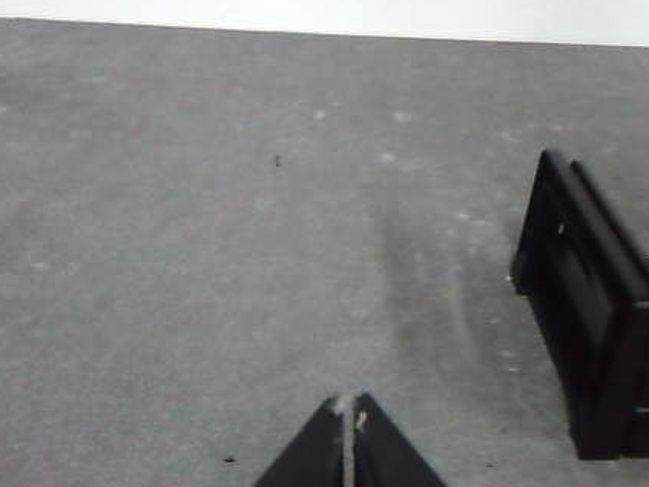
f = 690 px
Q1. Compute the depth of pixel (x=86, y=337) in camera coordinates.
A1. ~325 mm.

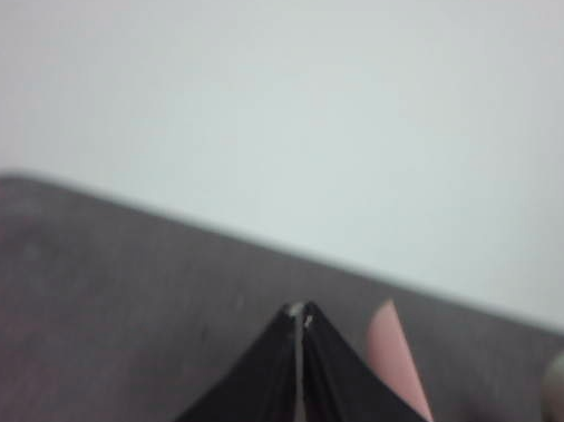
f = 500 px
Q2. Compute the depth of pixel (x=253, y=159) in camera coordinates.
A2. ~755 mm.

